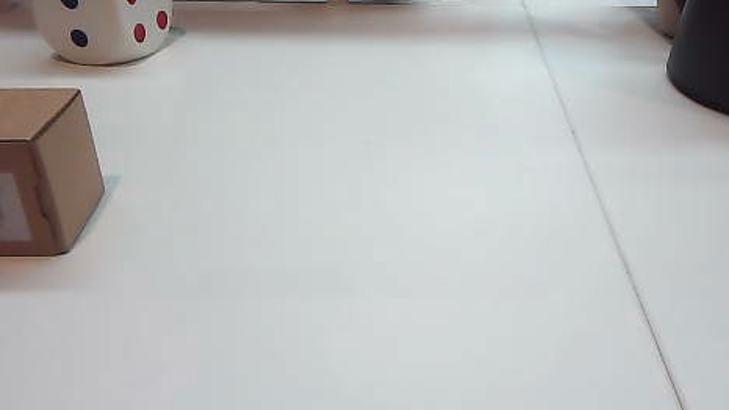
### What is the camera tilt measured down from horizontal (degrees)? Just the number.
33

